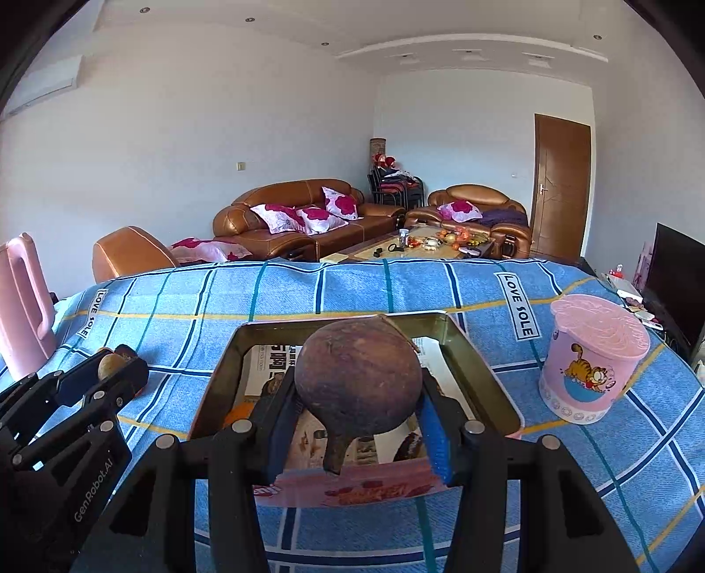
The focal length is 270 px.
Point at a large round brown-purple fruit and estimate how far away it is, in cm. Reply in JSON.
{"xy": [358, 370], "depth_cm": 8.6}
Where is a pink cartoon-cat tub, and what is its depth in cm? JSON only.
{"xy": [578, 390], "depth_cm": 15.0}
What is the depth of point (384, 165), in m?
3.618
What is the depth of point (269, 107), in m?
2.277
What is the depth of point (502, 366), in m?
0.237
